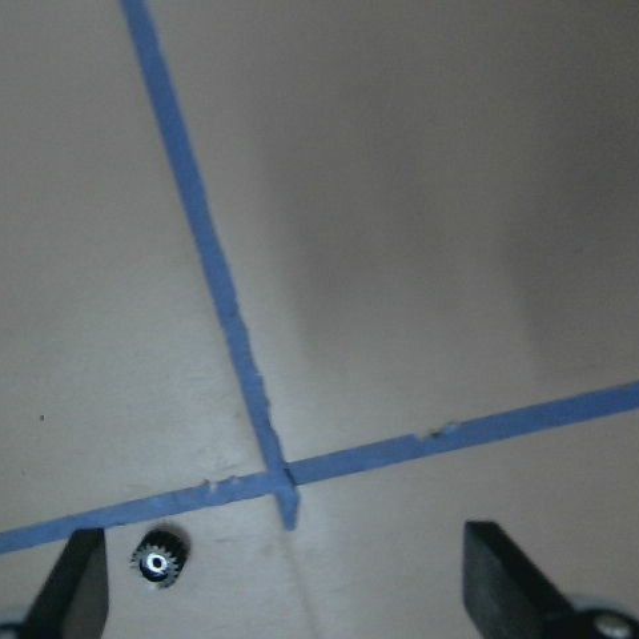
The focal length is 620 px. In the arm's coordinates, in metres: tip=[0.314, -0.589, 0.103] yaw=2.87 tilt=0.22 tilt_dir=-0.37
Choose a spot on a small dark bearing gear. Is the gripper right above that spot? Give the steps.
Small dark bearing gear: at (160, 555)
Where the gripper would land: (320, 429)
Gap right in the picture ~ -0.076 m
Gap up in the picture ~ -0.064 m
Picture right, in the arm's axes = (cos(yaw), sin(yaw)) = (cos(2.87), sin(2.87)) = (-0.963, 0.268)
Picture up, in the arm's axes = (-sin(yaw), cos(yaw)) = (-0.268, -0.963)
Move = gap right * picture right + gap up * picture up = -0.076 * (-0.963, 0.268) + (-0.064) * (-0.268, -0.963) = (0.090, 0.041) m
Goal = tip + move = (0.314, -0.589) + (0.090, 0.041) = (0.404, -0.548) m
Distance to move = sqrt(0.090**2 + 0.041**2) = 0.099 m
Lined up (within 0.02 m)? 0.099 >= 0.02, so no
